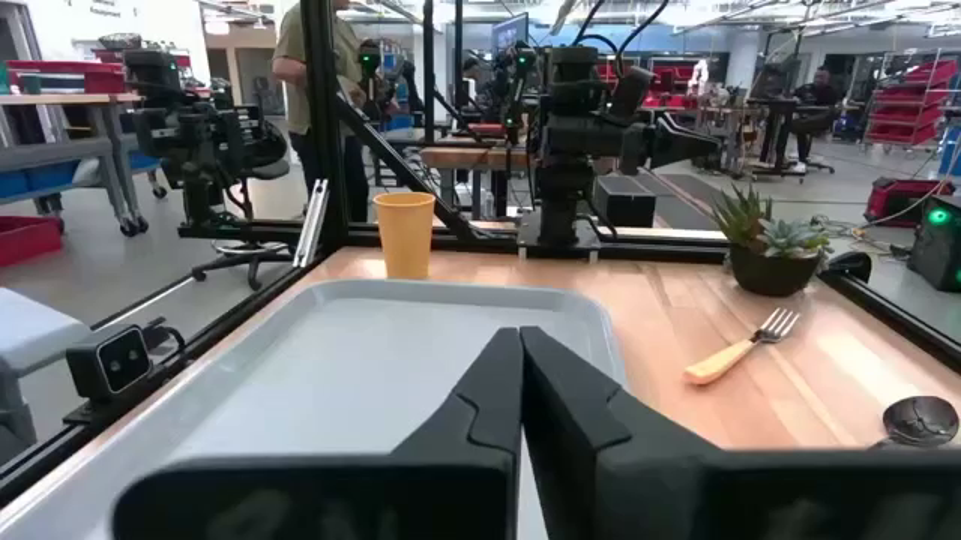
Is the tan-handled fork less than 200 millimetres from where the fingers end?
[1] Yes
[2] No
[2] No
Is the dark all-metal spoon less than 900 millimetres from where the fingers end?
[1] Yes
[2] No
[1] Yes
